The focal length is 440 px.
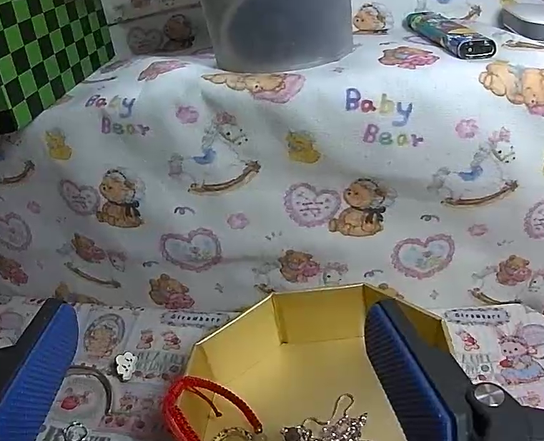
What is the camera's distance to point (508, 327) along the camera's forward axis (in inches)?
9.21

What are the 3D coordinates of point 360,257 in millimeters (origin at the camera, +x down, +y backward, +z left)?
(21, -242, -50)

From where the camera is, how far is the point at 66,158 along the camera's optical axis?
0.729 ft

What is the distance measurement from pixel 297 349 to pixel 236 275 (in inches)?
2.23

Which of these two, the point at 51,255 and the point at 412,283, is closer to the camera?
the point at 412,283

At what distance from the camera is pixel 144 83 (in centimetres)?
21.2

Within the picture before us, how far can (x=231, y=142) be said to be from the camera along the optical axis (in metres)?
0.21

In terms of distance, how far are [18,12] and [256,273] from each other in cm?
19.9

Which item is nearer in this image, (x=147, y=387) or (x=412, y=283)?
(x=147, y=387)

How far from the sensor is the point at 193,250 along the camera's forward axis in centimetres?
24.7

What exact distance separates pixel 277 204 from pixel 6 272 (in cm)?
21.8

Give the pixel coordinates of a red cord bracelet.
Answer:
(205, 409)

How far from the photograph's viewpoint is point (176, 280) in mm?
265

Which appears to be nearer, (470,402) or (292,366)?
(470,402)

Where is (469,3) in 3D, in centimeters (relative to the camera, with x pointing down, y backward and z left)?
(-14.0, -24.7, -13.6)

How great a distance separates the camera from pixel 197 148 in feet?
0.70

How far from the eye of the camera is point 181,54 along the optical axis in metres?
0.27

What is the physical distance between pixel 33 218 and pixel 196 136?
13.1cm
